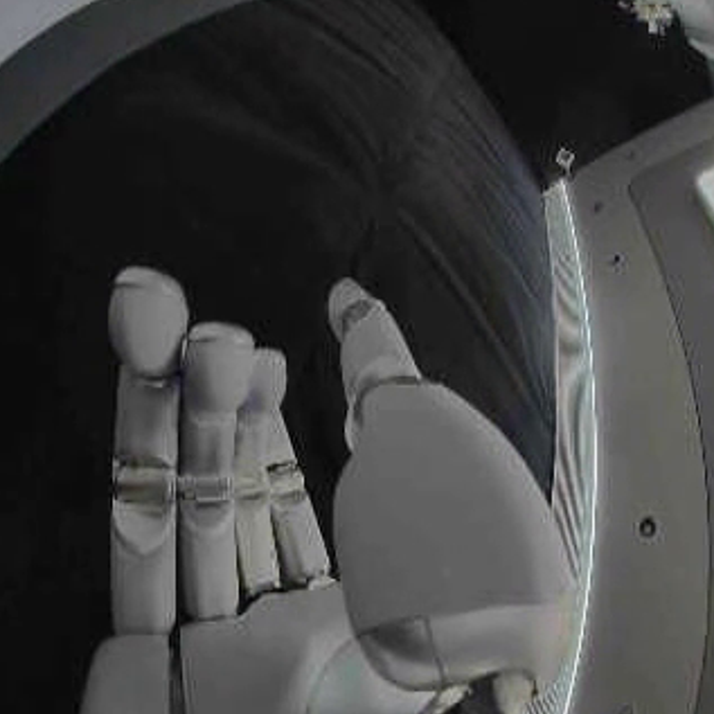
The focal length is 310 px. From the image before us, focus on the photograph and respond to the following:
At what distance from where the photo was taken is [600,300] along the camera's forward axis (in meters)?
1.580

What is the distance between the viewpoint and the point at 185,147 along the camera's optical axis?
595 mm

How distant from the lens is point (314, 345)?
2.230 feet

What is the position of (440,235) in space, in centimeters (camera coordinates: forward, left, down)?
(110.0, -31.3, -37.0)

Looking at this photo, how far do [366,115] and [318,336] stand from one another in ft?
2.550

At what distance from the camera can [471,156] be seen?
1505 mm

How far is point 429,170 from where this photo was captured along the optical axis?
1179 millimetres

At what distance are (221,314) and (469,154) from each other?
4.997ft

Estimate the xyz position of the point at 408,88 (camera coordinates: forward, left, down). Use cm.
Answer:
(129.3, -26.6, -105.8)

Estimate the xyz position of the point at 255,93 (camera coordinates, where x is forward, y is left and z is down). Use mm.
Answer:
(754, 281, -634)

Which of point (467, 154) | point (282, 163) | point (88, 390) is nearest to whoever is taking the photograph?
point (88, 390)

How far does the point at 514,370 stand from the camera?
121.5 centimetres

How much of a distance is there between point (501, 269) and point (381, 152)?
2.373 ft

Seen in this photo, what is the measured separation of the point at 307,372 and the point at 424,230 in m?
0.650

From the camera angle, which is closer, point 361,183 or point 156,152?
point 156,152

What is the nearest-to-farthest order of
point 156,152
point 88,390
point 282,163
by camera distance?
1. point 88,390
2. point 156,152
3. point 282,163

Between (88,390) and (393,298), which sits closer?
(88,390)

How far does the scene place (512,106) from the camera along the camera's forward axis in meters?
2.075

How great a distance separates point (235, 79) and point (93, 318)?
2.233ft

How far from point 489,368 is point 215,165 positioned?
40.67 inches

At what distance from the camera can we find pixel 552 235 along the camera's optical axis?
2.096 metres

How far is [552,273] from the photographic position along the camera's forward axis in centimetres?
194.5
